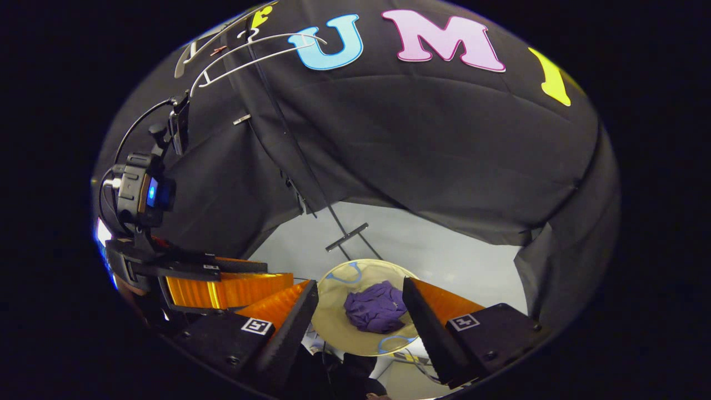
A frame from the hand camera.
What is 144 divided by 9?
It is 16.

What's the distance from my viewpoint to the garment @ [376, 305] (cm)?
50.7 centimetres

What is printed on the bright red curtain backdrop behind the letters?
The backdrop is black rather than red, and large colourful letters are displayed on it.

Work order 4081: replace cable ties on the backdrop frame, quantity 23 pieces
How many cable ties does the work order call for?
The work order calls for 23 pieces.

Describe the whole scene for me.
A wide fisheye view looks past a gripper with dark and orange jaws toward a round, pale yellow container holding crumpled purple fabric. Behind it hangs a black cloth backdrop with big pastel and yellow letters, and there is a pale grey surface below. A small camera-like device with cables is mounted on the left.

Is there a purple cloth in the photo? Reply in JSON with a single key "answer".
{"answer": "yes"}

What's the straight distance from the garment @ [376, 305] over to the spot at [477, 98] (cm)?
82.6 centimetres

